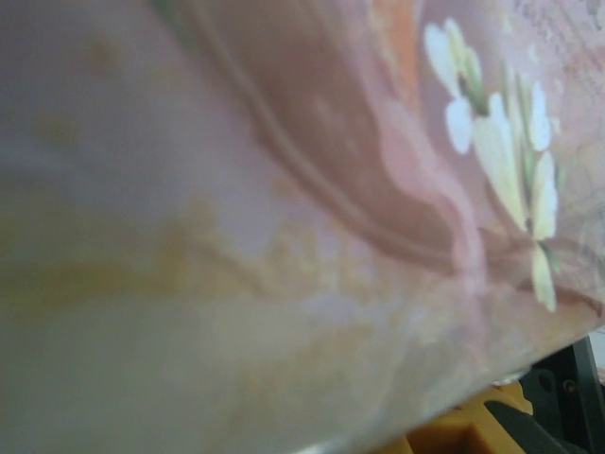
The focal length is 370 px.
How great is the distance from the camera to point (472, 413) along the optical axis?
0.059m

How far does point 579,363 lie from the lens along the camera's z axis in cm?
11.8

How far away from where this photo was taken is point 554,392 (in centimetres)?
11.7

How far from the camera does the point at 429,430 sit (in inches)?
2.29

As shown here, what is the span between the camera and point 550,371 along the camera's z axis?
12.1cm
